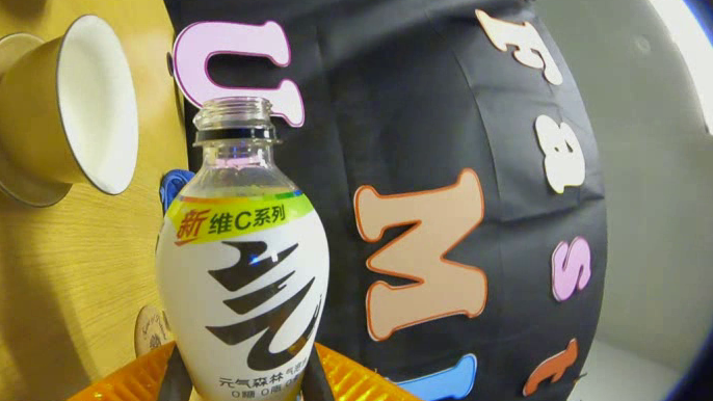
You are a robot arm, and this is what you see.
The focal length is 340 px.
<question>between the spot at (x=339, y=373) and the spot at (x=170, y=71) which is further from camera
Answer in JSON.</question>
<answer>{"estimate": "spot at (x=170, y=71)"}</answer>
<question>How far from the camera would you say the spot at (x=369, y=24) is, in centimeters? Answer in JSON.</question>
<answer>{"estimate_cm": 69}</answer>
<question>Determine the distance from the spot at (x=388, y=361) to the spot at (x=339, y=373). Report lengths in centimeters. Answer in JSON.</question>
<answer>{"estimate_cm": 66}</answer>
